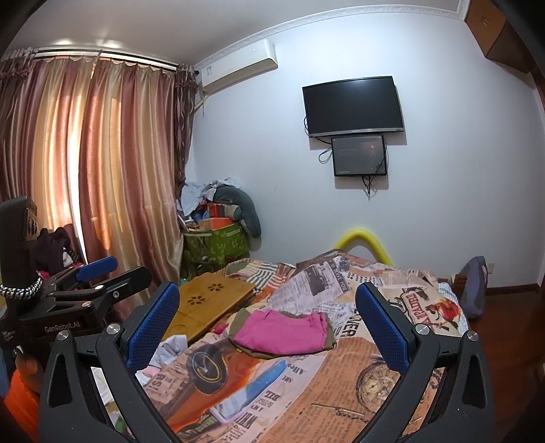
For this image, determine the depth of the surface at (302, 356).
42.8 cm
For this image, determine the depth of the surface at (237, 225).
190.5 cm
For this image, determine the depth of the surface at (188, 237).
180.9 cm
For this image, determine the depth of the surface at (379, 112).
117.7 cm
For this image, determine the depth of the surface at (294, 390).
31.5 cm
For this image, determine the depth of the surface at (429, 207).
119.4 cm
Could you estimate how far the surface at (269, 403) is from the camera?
27.6 cm
